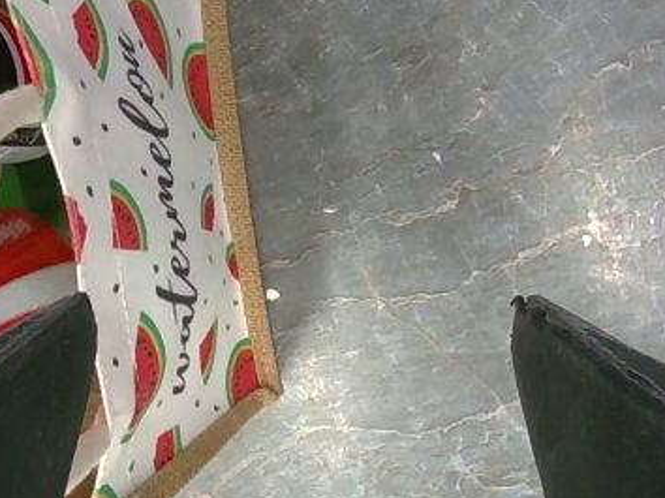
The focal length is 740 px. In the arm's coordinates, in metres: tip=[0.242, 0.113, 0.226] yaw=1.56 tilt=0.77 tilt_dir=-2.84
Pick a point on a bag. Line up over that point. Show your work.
Bag: pixel (124, 40)
Spot straight below the gripper: (429, 203)
Gap right in the picture ≈ -0.110 m
Gap up in the picture ≈ 0.070 m
Picture right, in the arm's axes = (cos(yaw), sin(yaw)) = (cos(1.56), sin(1.56)) = (0.011, 1.000)
Picture up, in the arm's axes = (-sin(yaw), cos(yaw)) = (-1.000, 0.011)
Move = gap right × picture right + gap up × picture up = -0.110 × (0.011, 1.000) + 0.070 × (-1.000, 0.011) = (-0.071, -0.109) m
Target = tip + move = (0.242, 0.113) + (-0.071, -0.109) = (0.171, 0.004) m
Distance to move = √((-0.071)² + (-0.109)²) = 0.130 m
Lined up already (within 0.02 m)? 0.130 ≥ 0.02, so no
